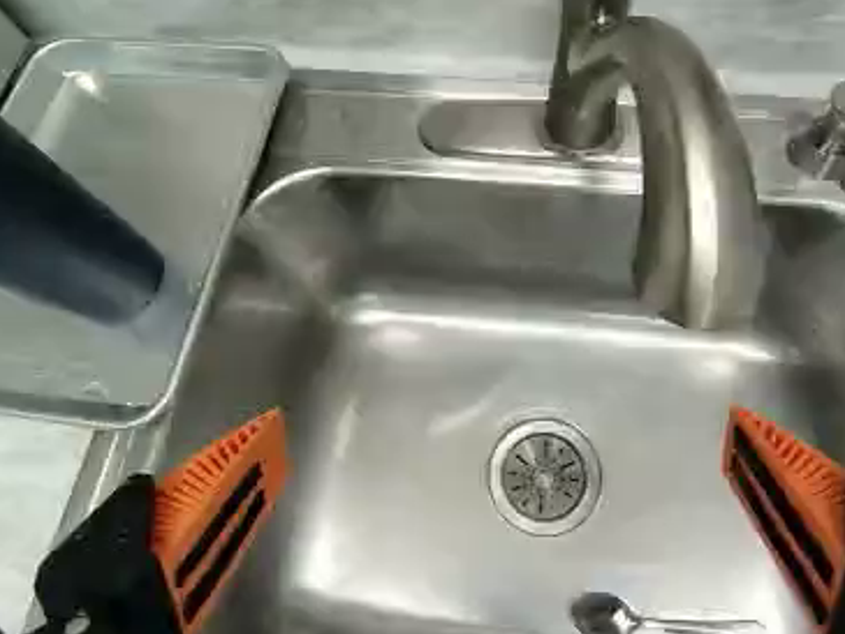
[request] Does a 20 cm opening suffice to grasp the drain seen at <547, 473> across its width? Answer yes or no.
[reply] yes
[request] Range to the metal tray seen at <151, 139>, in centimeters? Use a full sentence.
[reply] From the viewpoint of this photo, the metal tray seen at <151, 139> is 47.4 cm away.
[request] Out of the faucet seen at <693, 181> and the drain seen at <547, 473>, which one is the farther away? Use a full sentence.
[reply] In terms of distance to the camera, between the faucet seen at <693, 181> and the drain seen at <547, 473> the larger belongs to the drain.
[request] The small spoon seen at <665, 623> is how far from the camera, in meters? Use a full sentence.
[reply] The estimated depth of the small spoon seen at <665, 623> from the camera is 0.500 m.
